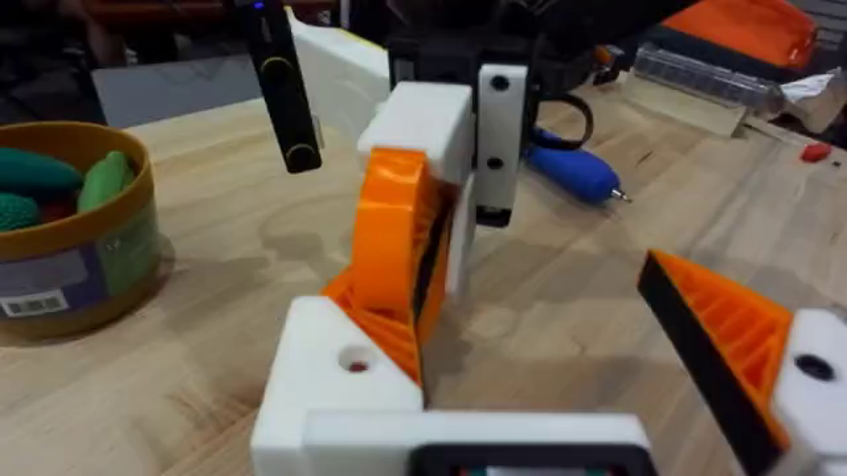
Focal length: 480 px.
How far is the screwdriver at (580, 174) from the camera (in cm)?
51.2
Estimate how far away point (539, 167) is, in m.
0.580
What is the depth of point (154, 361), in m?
0.321
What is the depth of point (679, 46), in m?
0.750
